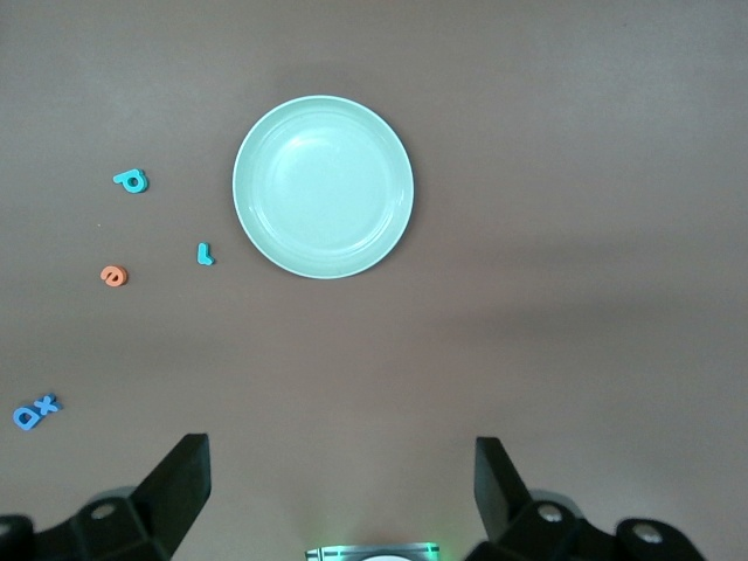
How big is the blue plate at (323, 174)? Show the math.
Actual size ≈ 19.8 cm
Edges: (323, 96), (323, 277)
Size in pixels = 277 - 96 = 181 px
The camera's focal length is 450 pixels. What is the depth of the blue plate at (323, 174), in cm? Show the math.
Distance = focal length · actual size / size in pixels = 450 · 19.8 / 181 = 49.2 cm
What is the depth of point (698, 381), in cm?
59.1
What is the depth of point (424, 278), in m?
0.552
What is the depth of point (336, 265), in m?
0.533
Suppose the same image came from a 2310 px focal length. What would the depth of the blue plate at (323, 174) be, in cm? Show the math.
Distance = focal length · actual size / size in pixels = 2310 · 19.8 / 181 = 252.7 cm
